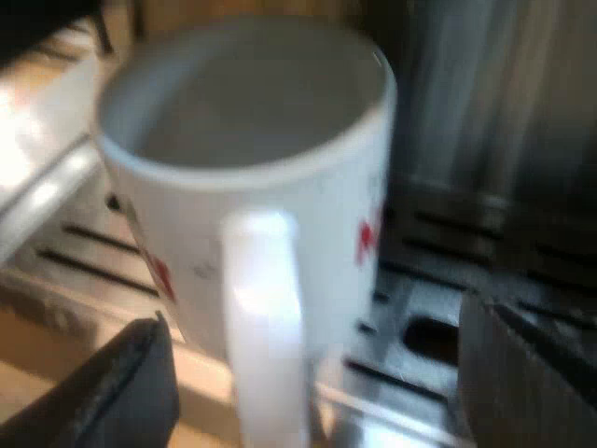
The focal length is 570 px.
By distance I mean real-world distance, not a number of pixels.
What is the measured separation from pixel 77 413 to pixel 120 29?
0.211m

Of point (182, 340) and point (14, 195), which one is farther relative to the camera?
point (14, 195)

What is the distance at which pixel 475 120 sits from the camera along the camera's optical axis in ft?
0.737

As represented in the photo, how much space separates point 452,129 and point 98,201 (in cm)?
15.8

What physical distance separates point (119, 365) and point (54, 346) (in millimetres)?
135

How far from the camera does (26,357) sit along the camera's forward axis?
21.1 centimetres

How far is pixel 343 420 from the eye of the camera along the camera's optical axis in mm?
187

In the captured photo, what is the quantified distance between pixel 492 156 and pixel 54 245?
185mm

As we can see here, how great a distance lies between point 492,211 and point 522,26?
0.248ft

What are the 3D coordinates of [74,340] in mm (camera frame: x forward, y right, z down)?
(211, -85, 39)

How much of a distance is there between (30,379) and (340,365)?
0.374 feet

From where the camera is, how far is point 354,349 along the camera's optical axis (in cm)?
20.3

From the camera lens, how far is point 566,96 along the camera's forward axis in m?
0.204

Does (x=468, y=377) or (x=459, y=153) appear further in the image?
(x=459, y=153)

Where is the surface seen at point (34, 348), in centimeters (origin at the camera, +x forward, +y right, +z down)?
(21.1, -10.0, 4.2)

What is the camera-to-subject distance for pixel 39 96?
0.328 m

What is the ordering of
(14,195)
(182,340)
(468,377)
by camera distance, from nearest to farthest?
(468,377) < (182,340) < (14,195)

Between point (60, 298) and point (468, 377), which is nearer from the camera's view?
point (468, 377)

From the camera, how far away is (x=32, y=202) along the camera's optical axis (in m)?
0.264

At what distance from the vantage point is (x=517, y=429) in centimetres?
8.7

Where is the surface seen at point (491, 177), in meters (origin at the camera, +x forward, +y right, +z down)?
(0.238, 0.077, -0.023)

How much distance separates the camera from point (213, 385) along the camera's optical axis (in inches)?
7.74

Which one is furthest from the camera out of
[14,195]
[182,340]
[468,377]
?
[14,195]
